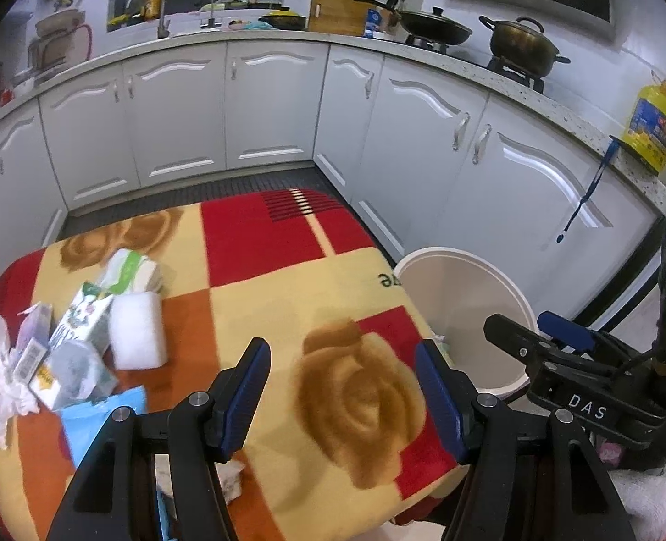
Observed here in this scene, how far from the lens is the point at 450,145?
0.637 meters

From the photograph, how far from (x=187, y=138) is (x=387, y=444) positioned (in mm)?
1370

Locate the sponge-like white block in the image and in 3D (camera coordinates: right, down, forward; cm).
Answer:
(137, 330), at (-14.6, 4.4, 17.0)

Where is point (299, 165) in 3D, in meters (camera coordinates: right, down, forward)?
(-0.184, -0.576, 1.467)

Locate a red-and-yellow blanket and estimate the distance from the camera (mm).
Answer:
[300, 344], 232 mm

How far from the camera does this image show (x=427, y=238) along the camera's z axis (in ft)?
2.680

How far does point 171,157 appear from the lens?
1110 millimetres

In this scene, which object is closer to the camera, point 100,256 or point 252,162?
point 100,256

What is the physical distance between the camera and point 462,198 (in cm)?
65.2

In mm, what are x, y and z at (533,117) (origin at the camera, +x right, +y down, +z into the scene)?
(402, -316, 402)

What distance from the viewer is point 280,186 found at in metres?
1.341

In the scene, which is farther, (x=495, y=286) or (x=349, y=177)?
(x=349, y=177)

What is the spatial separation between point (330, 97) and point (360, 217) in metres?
0.587

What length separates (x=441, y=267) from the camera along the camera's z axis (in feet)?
1.567

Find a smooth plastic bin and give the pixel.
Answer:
(507, 289)

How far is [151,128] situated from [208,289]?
1.180 metres

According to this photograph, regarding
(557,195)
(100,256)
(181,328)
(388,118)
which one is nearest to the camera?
(181,328)

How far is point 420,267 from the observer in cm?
46.1

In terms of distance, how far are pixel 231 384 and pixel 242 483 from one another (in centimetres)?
12.8

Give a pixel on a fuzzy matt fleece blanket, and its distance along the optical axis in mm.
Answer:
[273,298], 260 mm

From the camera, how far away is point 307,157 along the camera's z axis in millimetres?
1443
